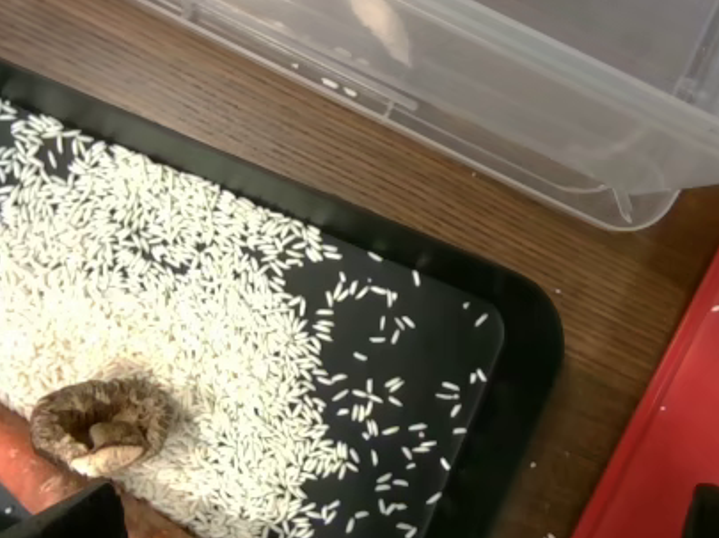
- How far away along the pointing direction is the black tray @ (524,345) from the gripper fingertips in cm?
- approximately 13.4 cm
